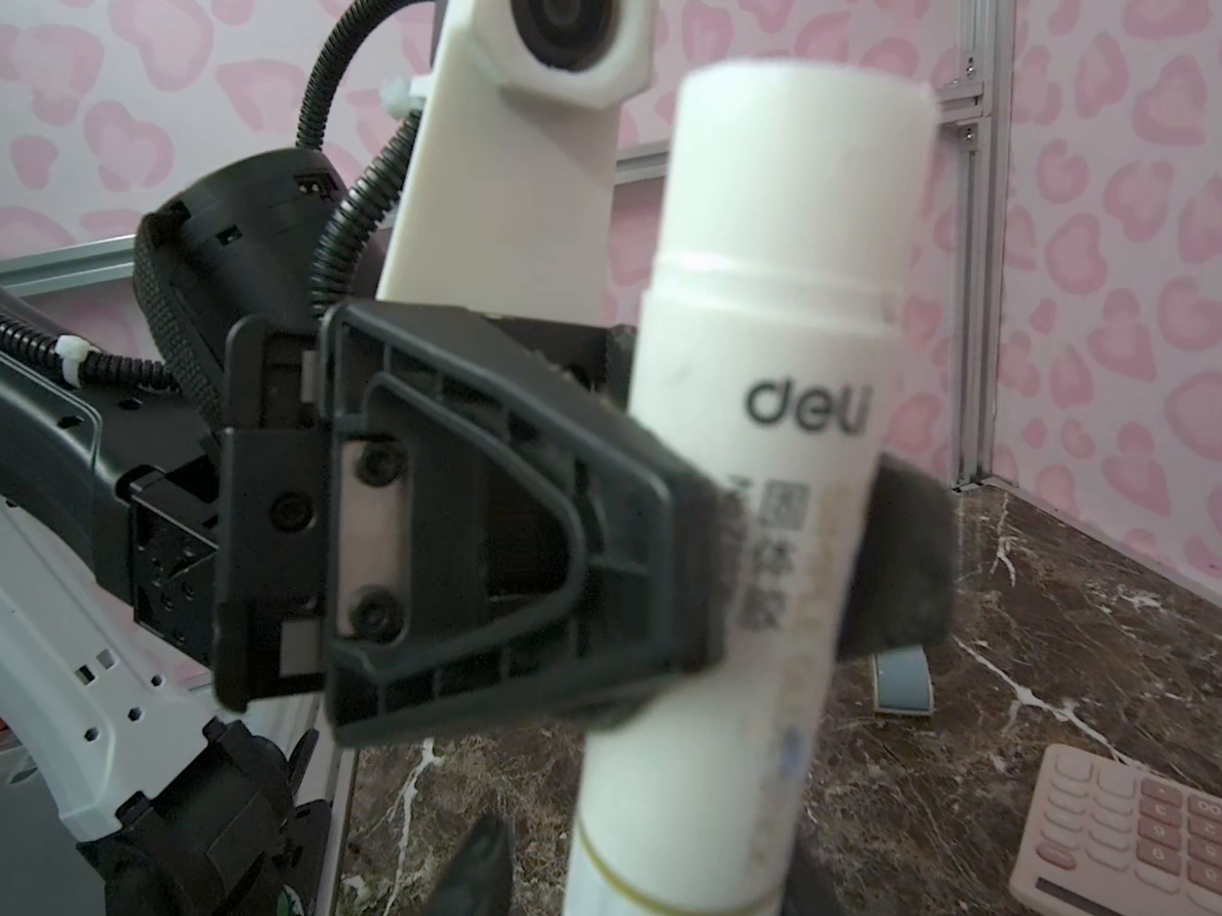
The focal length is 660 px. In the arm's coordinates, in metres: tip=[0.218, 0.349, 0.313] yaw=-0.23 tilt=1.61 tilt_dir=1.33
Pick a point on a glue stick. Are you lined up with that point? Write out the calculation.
Glue stick: pixel (767, 243)
Going straight down, the gripper lands at: (617, 799)
Offset right in the picture ≈ 0.026 m
Offset up in the picture ≈ -0.009 m (as if seen from straight overhead; perspective puts the point's pixel above the landing spot)
Picture right, in the arm's axes = (cos(yaw), sin(yaw)) = (cos(-0.23), sin(-0.23)) = (0.974, -0.228)
Picture up, in the arm's axes = (-sin(yaw), cos(yaw)) = (0.228, 0.974)
Move = offset right × picture right + offset up × picture up = 0.026 × (0.974, -0.228) + (-0.009) × (0.228, 0.974) = (0.023, -0.015) m
Goal = tip + move = (0.218, 0.349) + (0.023, -0.015) = (0.241, 0.334) m
Distance to move = √(0.023² + (-0.015)²) = 0.027 m
Lined up (within 0.02 m)? 0.027 ≥ 0.02, so no
